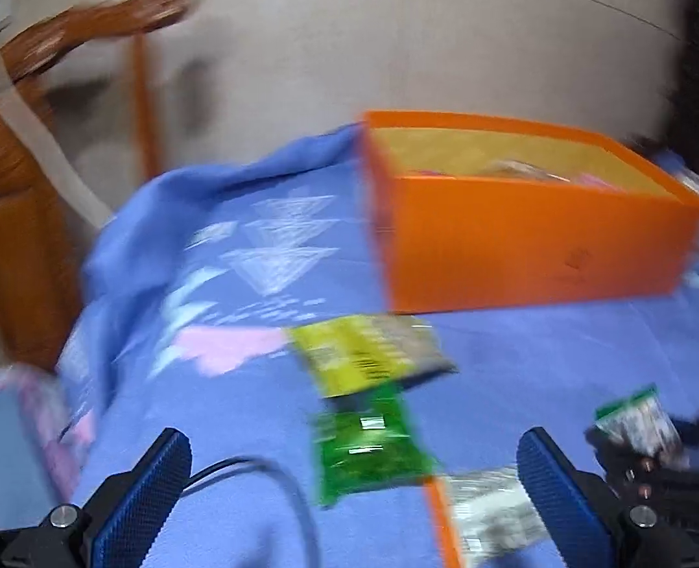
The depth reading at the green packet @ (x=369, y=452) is 19.4 centimetres.
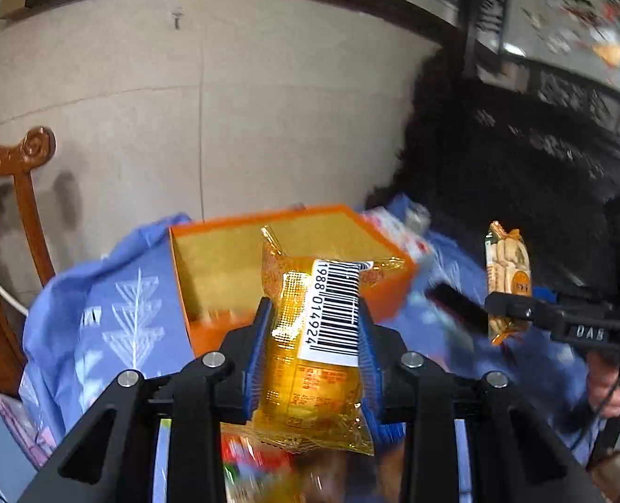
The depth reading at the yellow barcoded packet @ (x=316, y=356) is 9.9 centimetres.
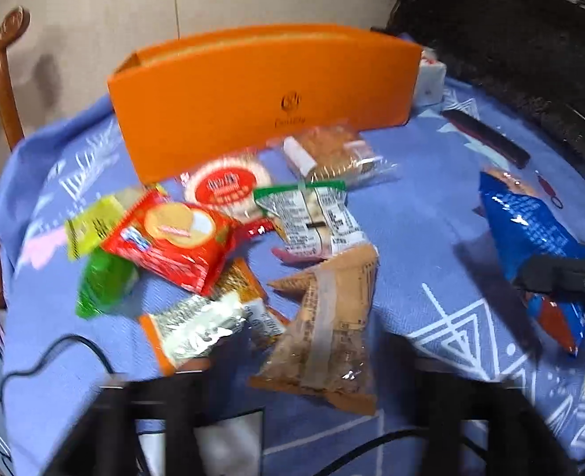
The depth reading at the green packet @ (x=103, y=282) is 13.4 centimetres.
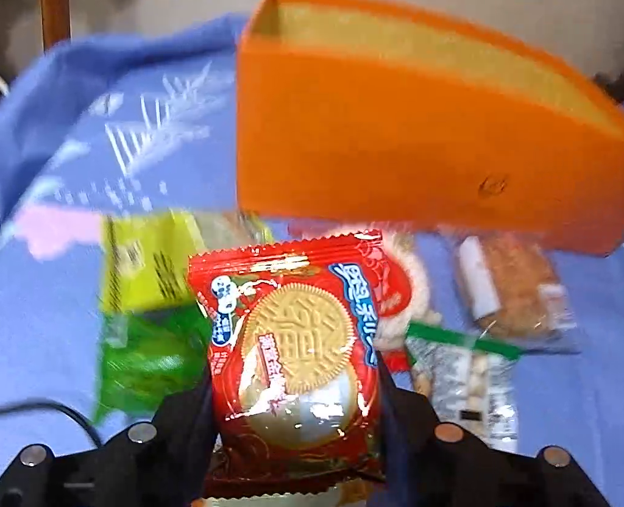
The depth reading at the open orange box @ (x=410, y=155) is 20.3 centimetres.
